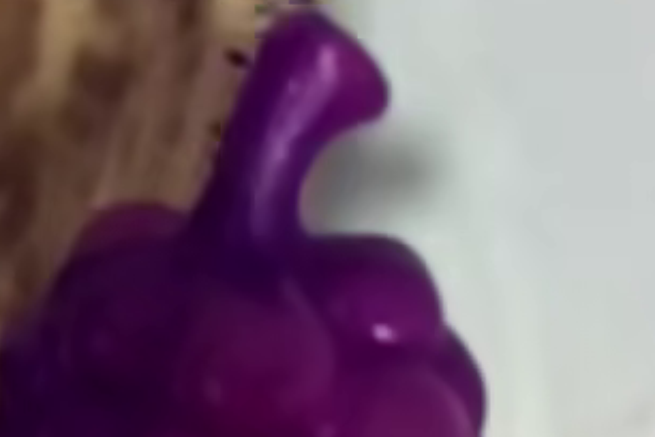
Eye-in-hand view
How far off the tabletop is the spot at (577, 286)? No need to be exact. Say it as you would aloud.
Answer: Zero millimetres.
